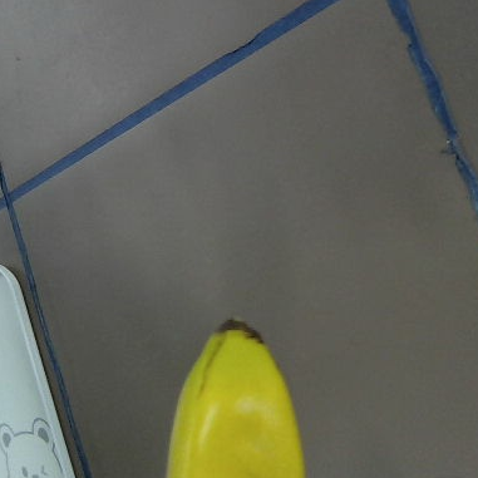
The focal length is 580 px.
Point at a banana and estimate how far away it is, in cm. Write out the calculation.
Position in the image: (235, 429)
Edge pixels: (180, 399), (290, 399)
Size in pixels = 290 - 180 = 110 px
Actual size ≈ 2.6 cm
Depth = focal length * actual size / size in pixels = 580 * 2.6 / 110 = 13.7 cm
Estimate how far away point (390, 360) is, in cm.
34.0
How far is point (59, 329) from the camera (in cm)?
53.4
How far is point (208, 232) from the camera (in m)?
0.42
